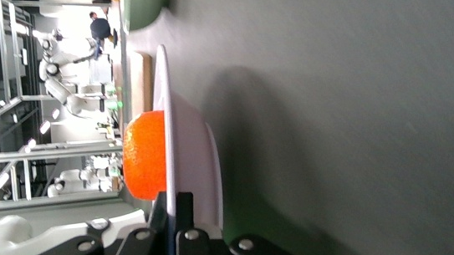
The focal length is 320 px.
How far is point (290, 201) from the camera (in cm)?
15.9
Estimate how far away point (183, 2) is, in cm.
36.1
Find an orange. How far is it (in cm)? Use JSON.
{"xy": [143, 145], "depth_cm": 21.4}
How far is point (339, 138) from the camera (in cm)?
12.5
